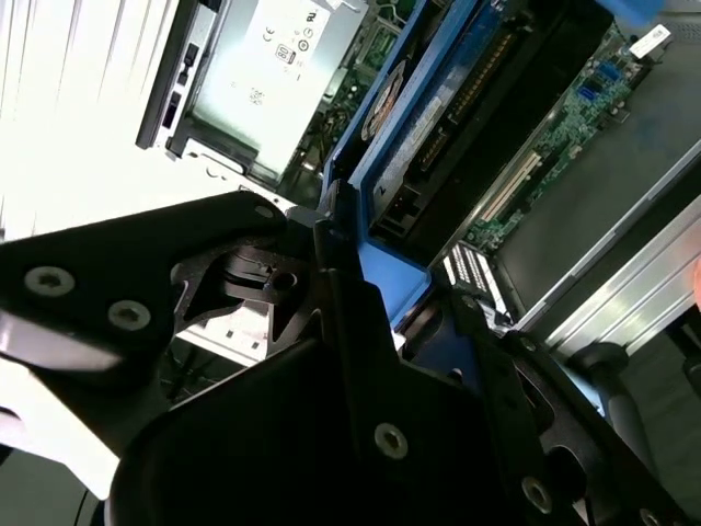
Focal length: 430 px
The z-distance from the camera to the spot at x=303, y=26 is 10.8 in.
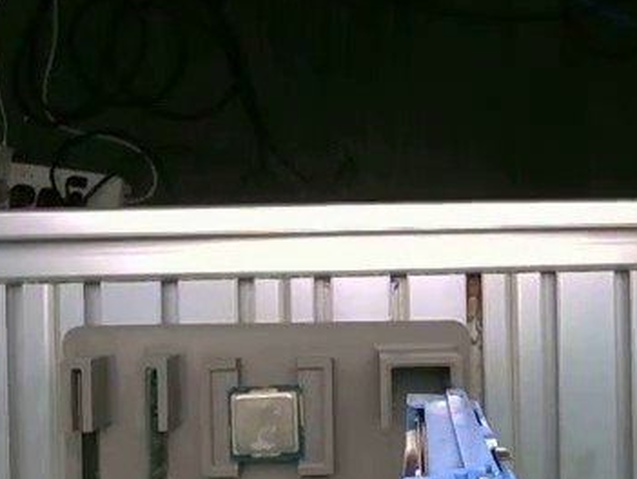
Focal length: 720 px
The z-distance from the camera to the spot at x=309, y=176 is 48.5 in.
